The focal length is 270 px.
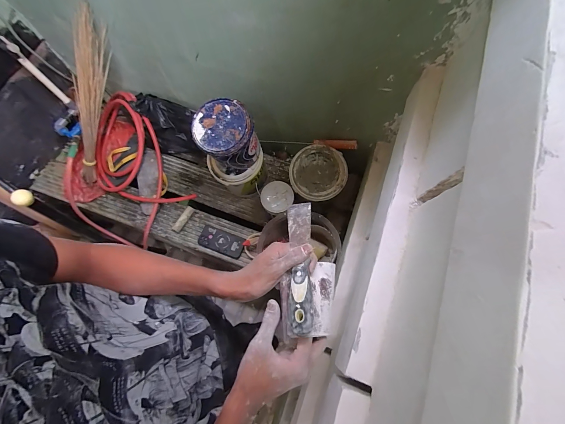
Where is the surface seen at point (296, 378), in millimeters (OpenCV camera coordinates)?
(16, 203, 327)

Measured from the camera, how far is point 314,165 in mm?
845

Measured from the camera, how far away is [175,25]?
65.8 centimetres

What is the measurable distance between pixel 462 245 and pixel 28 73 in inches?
48.64

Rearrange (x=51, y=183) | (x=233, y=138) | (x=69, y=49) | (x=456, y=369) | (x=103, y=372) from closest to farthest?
1. (x=456, y=369)
2. (x=103, y=372)
3. (x=233, y=138)
4. (x=69, y=49)
5. (x=51, y=183)

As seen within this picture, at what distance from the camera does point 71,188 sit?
39.82 inches

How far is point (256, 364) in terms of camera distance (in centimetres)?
33.4

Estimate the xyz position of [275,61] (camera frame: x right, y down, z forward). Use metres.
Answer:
(-0.019, -0.384, 0.683)

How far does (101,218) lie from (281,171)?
2.280 feet

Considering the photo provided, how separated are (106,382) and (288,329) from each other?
205mm

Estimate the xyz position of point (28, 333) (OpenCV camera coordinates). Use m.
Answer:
(-0.208, 0.100, 0.220)

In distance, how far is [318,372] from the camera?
2.087ft

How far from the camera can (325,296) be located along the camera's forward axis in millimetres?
378

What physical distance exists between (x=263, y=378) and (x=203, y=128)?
0.587 m

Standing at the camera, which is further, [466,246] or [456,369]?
[466,246]

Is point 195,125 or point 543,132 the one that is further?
point 195,125

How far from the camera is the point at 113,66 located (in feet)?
2.895

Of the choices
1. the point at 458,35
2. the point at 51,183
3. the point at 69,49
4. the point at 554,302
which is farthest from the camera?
the point at 51,183

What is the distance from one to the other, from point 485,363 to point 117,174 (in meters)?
1.152

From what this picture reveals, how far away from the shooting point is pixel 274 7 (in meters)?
0.529

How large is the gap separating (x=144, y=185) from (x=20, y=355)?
884mm

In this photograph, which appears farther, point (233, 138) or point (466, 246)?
point (233, 138)

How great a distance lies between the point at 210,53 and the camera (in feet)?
2.282
